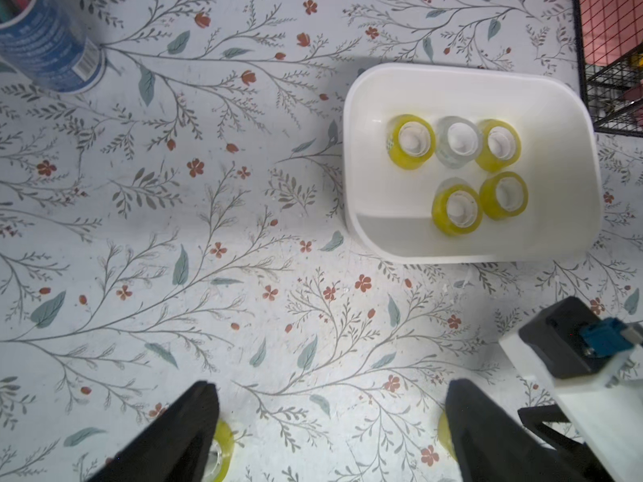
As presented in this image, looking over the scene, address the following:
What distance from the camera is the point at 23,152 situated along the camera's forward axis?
25.1 cm

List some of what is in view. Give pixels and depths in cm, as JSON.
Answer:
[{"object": "storage box", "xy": [548, 233], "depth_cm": 27.9}, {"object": "floral table mat", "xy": [152, 250], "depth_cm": 25.5}]

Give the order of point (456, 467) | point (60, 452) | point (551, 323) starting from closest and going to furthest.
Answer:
1. point (551, 323)
2. point (60, 452)
3. point (456, 467)

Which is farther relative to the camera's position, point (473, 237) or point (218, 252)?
point (473, 237)

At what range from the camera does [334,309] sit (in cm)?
26.8

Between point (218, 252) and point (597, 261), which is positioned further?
point (597, 261)

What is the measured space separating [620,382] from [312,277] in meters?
0.21

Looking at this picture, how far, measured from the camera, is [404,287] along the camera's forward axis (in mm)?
279

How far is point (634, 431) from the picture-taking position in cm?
13.2

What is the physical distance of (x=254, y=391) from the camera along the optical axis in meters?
0.25

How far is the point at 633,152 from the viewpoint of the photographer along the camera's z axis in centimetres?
33.6

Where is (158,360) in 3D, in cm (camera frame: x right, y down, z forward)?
(-14.4, 9.9, 24.5)

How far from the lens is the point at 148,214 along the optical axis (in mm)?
258

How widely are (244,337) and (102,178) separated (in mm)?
191

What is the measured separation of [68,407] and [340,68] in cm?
39.5

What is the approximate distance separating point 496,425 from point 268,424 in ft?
0.76

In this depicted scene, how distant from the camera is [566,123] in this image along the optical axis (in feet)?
0.88

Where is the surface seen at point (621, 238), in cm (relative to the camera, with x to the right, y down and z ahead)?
(36.6, -0.3, 31.8)
